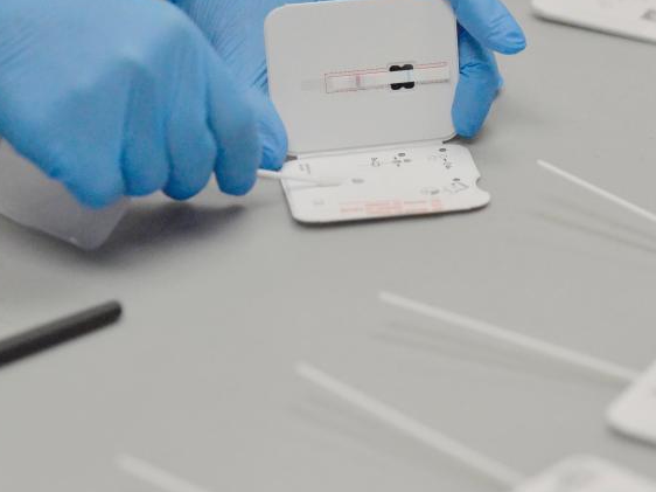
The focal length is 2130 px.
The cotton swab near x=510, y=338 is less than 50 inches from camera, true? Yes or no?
Yes.

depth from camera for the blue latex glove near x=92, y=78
It's about 33.7 inches away.

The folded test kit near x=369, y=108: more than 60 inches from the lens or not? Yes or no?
No.

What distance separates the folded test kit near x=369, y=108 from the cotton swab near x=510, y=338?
About 6.1 inches.

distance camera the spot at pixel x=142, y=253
35.1 inches.

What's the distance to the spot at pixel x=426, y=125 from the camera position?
I'd say 37.3 inches.

